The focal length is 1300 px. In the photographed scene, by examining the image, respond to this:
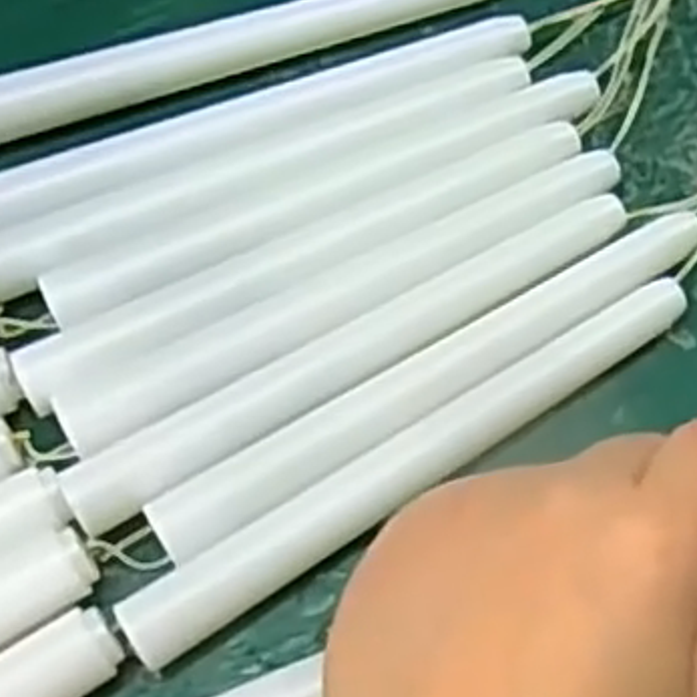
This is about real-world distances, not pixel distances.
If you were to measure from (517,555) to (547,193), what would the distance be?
117 millimetres

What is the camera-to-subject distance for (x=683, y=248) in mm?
314

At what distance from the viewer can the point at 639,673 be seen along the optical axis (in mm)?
228

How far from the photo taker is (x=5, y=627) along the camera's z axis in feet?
0.946

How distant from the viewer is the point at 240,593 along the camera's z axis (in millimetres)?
294

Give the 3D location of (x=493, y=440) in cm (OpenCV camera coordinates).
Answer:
(3.5, 2.2, 31.0)

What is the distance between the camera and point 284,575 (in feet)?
0.979

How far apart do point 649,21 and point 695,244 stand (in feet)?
0.226

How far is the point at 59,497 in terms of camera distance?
11.64 inches

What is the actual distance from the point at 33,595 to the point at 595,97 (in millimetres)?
185

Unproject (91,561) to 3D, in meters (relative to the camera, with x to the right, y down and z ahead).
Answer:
(-0.058, 0.048, 0.297)

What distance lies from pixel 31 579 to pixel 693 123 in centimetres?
20.1

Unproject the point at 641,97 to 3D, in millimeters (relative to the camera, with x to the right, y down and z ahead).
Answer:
(78, -67, 342)

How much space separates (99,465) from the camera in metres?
0.301

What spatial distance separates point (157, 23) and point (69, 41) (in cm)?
2.5

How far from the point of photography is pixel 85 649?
28.6 cm

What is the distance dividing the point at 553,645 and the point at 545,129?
151 millimetres

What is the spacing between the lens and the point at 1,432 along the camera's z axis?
309 millimetres
